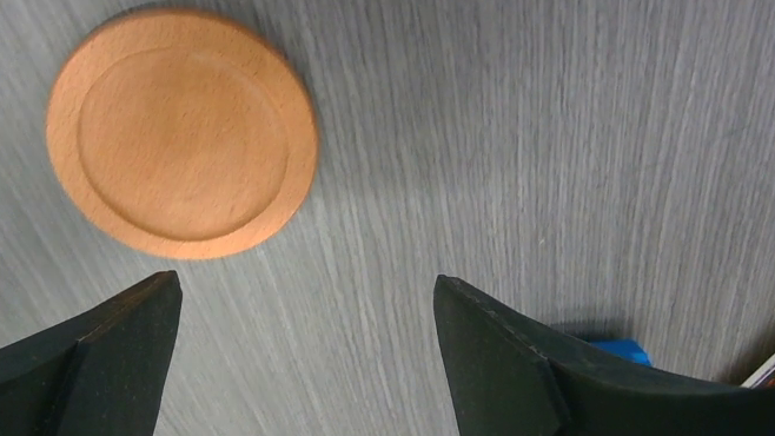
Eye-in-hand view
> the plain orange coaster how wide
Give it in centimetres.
8.8 cm
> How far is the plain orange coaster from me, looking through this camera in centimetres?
16.9 cm
